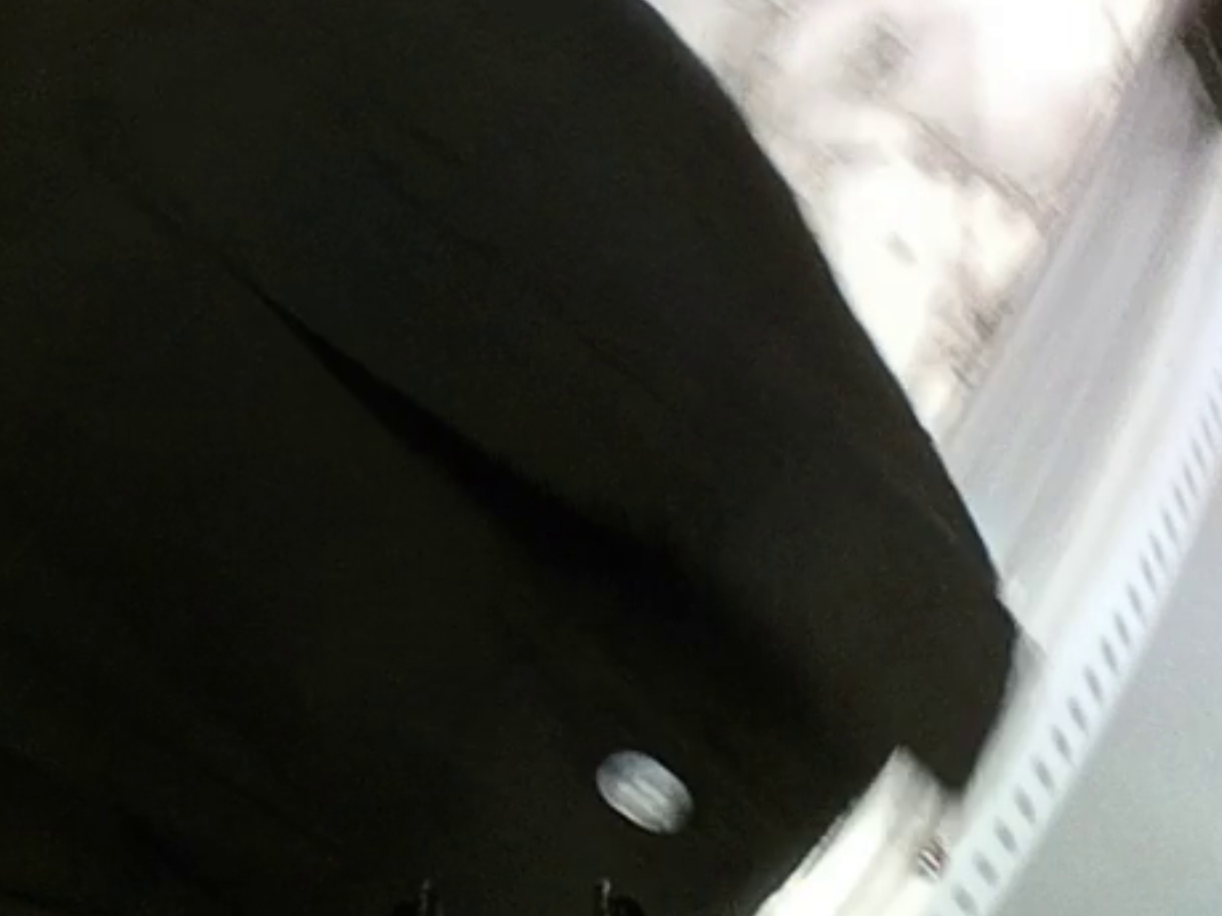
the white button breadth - 0.01 m
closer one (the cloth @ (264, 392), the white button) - the cloth
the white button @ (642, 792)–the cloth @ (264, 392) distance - 0.09 m
